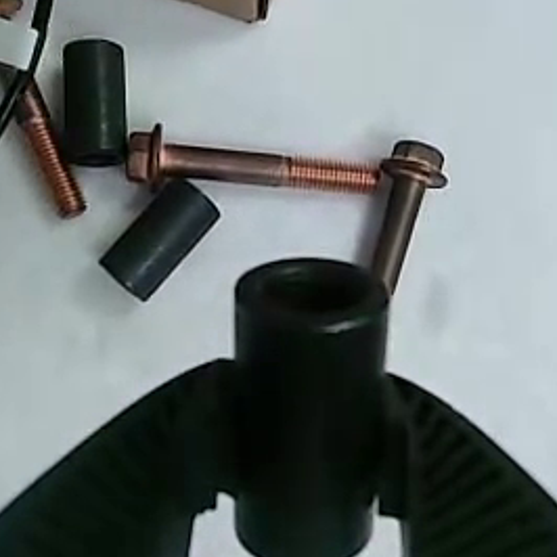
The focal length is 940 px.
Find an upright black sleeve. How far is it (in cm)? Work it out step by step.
Pixel: (308, 411)
Endpoints: (230, 411), (389, 418)
Apparent size = √((389 − 230)² + (418 − 411)²) = 159 px
Physical size ≈ 2.1 cm
Depth = focal length × physical size / apparent size = 940 × 2.1 / 159 = 12.4 cm
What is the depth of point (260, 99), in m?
0.283
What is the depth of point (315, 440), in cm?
12.0
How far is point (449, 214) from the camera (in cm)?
28.0
